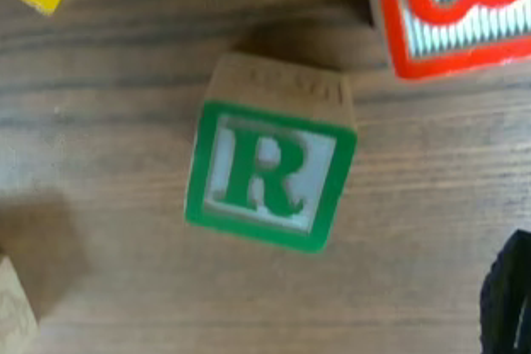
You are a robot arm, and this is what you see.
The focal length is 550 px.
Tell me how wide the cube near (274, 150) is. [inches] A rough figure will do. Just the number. 1
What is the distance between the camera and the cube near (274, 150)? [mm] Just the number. 106
